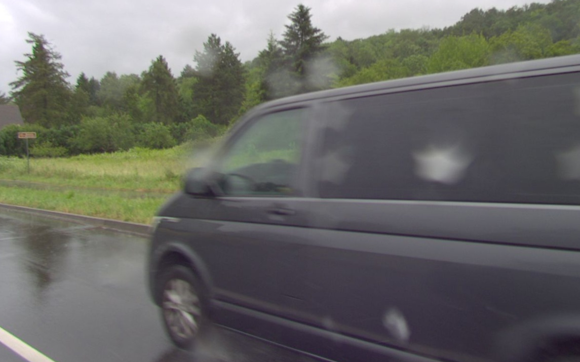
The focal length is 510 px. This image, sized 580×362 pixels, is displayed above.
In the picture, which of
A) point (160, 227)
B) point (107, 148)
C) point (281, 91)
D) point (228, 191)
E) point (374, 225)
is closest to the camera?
point (374, 225)

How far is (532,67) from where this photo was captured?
48.9 meters

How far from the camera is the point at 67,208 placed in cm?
1397

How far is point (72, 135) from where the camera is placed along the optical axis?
2925 inches

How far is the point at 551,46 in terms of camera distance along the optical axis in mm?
50609

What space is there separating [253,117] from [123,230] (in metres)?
61.3

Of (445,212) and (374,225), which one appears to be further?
(445,212)

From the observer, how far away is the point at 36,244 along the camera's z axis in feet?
111

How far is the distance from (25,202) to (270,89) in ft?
165

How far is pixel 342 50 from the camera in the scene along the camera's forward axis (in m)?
2.82

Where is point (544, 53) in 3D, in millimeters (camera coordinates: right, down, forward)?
(26645, -12971, 50435)

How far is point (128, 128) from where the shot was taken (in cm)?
7186

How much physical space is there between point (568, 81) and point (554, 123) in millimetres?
7266

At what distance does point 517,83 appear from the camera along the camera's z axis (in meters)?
47.3

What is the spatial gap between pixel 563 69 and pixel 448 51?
1652 cm

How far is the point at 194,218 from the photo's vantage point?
9.33 metres

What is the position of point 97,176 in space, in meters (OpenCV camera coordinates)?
(-9.06, -0.22, 24.74)

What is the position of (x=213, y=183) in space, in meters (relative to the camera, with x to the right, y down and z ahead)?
(-2.65, 0.05, 17.89)

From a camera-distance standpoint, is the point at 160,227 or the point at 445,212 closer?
the point at 160,227

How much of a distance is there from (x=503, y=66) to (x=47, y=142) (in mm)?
55185

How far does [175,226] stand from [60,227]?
5756mm

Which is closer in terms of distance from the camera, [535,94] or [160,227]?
[160,227]

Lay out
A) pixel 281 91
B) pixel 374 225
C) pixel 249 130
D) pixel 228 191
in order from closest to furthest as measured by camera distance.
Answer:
pixel 374 225 → pixel 228 191 → pixel 281 91 → pixel 249 130
